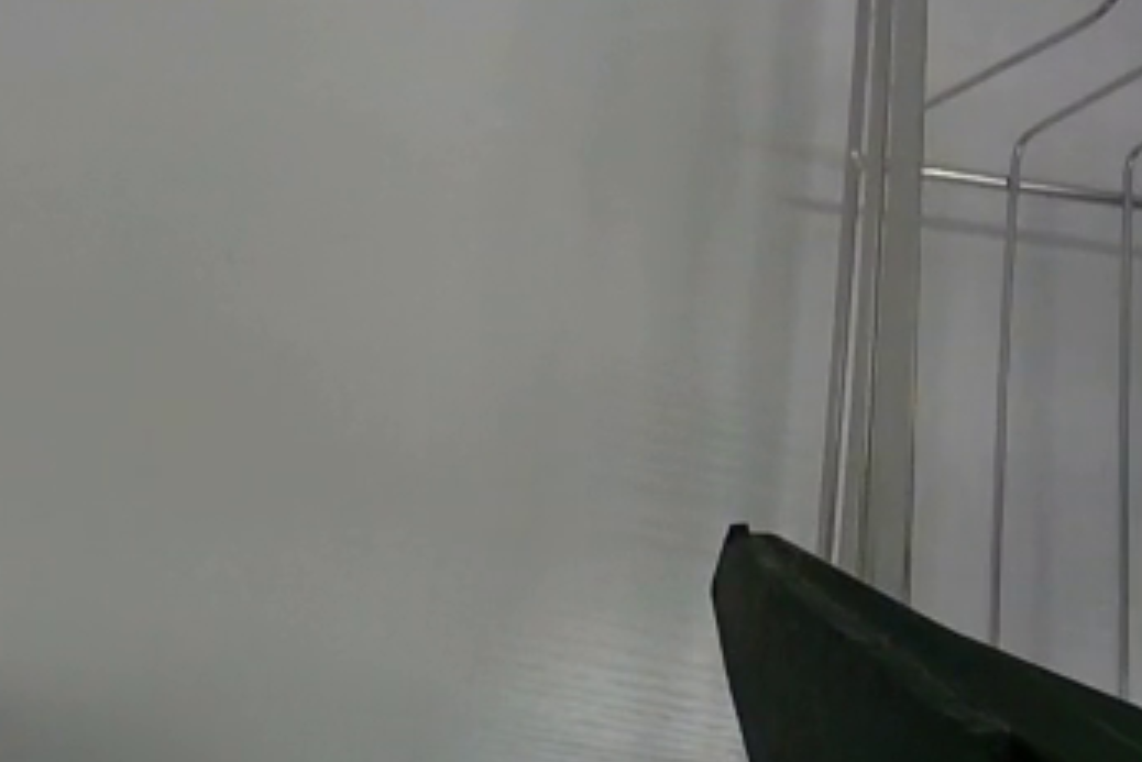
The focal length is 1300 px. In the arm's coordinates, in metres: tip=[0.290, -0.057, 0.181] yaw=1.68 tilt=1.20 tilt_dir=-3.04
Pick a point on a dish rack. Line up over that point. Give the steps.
Dish rack: at (1123, 440)
Where the gripper would land: (337, 709)
Error right in the picture ≈ 0.203 m
Error up in the picture ≈ 0.066 m
Picture right, in the arm's axes = (cos(yaw), sin(yaw)) = (cos(1.68), sin(1.68)) = (-0.109, 0.994)
Picture up, in the arm's axes = (-sin(yaw), cos(yaw)) = (-0.994, -0.109)
Move = error right × picture right + error up × picture up = 0.203 × (-0.109, 0.994) + 0.066 × (-0.994, -0.109) = (-0.088, 0.195) m
Target = tip + move = (0.290, -0.057) + (-0.088, 0.195) = (0.202, 0.138) m
Length of the move = √((-0.088)² + 0.195²) = 0.214 m
Lined up to begin with (within 0.02 m)? 0.214 ≥ 0.02, so no
